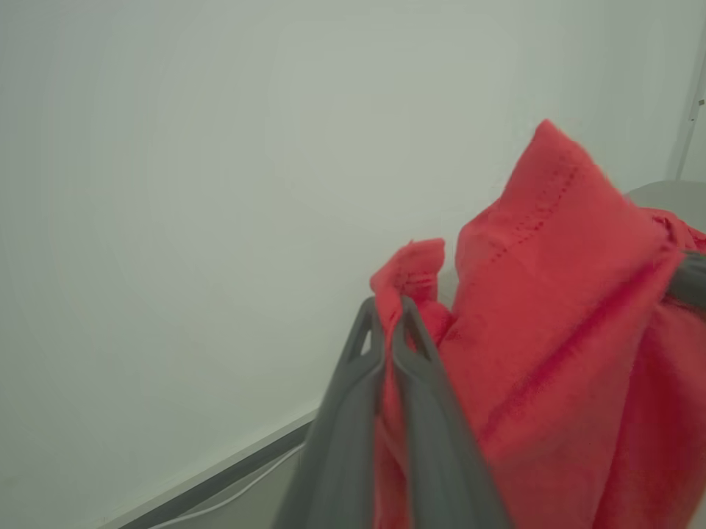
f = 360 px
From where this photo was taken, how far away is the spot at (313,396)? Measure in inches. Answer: about 28.6 in
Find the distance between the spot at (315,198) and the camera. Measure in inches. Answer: about 22.8 in
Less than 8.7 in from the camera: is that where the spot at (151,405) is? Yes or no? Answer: no
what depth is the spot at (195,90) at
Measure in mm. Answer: about 446 mm
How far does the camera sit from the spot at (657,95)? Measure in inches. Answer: about 42.6 in
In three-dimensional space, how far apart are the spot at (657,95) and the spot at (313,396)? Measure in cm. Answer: about 142.9 cm
